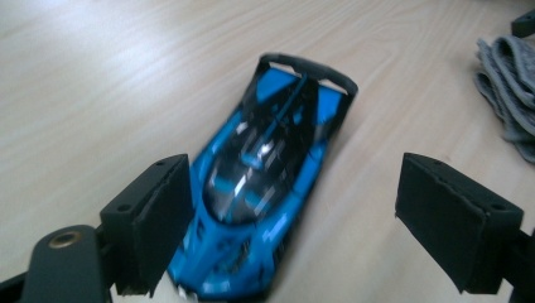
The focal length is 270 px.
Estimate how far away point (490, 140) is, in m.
0.198
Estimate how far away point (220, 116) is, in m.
0.198
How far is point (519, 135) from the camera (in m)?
0.197
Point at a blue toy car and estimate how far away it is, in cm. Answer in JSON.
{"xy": [256, 164], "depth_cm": 14.7}
